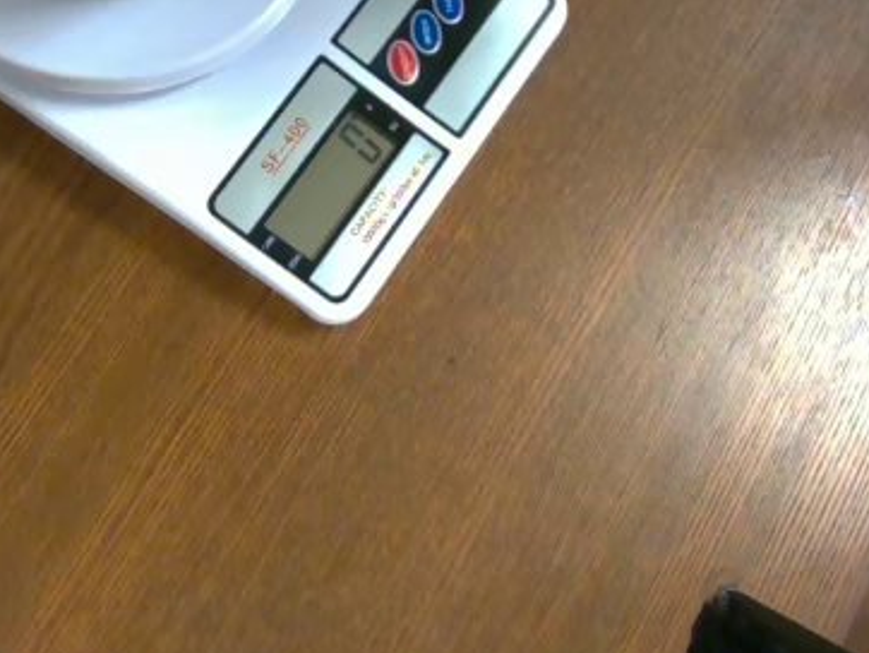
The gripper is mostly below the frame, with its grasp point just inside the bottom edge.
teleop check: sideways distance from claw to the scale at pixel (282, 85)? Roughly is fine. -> Left by 2 cm
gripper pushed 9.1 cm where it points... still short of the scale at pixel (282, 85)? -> Yes
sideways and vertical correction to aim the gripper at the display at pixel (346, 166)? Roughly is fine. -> Right by 0 cm / up by 1 cm
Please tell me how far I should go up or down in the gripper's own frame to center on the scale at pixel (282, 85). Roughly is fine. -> Up by 4 cm
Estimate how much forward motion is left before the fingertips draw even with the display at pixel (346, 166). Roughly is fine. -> Around 19 cm
